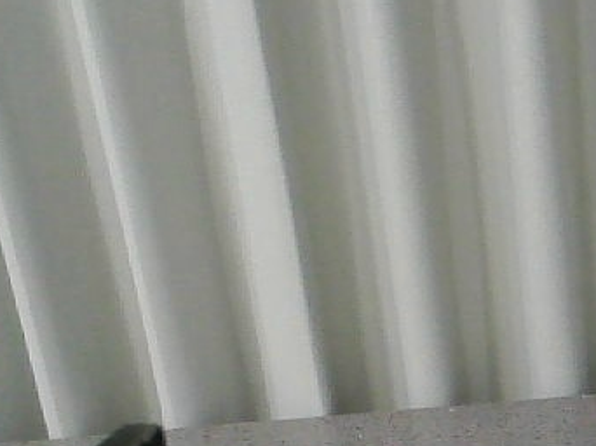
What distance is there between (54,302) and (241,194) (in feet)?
0.762

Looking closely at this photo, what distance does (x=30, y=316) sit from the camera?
0.902 meters

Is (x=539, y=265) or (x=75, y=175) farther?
(x=75, y=175)

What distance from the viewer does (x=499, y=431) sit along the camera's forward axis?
76.9 cm

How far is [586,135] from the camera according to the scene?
77.4 centimetres

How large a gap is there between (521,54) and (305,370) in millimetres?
367

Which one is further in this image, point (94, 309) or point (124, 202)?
point (94, 309)

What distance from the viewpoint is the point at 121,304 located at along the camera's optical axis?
3.041ft

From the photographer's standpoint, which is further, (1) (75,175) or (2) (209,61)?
(1) (75,175)

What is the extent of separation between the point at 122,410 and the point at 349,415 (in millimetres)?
259

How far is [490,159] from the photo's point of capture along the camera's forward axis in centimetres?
79.2

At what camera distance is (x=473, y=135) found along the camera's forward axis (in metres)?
0.793

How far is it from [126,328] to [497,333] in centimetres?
38.7

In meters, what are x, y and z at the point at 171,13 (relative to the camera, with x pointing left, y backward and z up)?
(0.110, -0.802, 0.185)

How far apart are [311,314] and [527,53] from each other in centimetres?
31.7

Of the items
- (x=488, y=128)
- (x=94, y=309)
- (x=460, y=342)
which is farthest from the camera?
(x=94, y=309)

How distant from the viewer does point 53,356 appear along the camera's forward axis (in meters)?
0.917

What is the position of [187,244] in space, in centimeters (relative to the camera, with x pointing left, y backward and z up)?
(10.8, -87.3, -2.2)

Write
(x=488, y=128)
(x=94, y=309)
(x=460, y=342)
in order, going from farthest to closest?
(x=94, y=309), (x=460, y=342), (x=488, y=128)

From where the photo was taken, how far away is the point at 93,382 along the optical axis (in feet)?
3.086

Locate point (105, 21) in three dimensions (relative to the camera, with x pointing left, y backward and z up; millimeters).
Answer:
(164, -792, 174)

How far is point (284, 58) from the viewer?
0.790m

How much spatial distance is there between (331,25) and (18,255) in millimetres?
380
